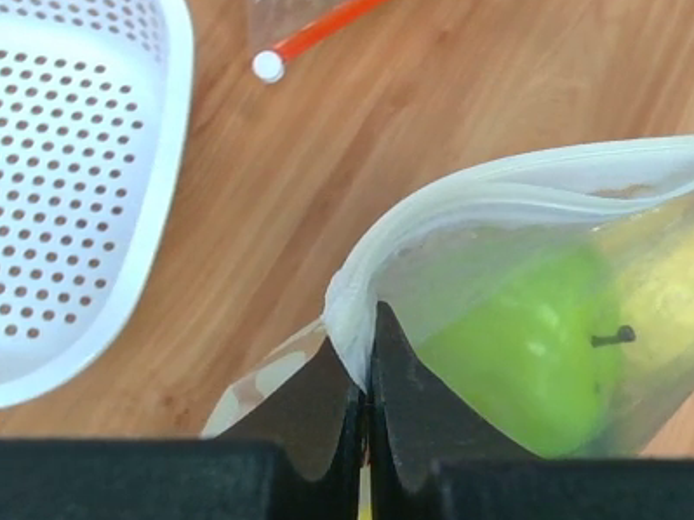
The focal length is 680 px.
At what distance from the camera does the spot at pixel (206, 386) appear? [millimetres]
about 377 mm

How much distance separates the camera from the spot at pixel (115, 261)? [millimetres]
about 384 mm

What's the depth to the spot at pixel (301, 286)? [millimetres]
about 390 mm

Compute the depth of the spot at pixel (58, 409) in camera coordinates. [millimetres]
about 371 mm

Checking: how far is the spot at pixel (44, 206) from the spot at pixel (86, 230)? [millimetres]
about 28 mm

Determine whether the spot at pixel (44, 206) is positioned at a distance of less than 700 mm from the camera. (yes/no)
yes

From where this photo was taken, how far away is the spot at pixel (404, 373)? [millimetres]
about 105 mm

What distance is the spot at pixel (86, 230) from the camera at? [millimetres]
about 386 mm

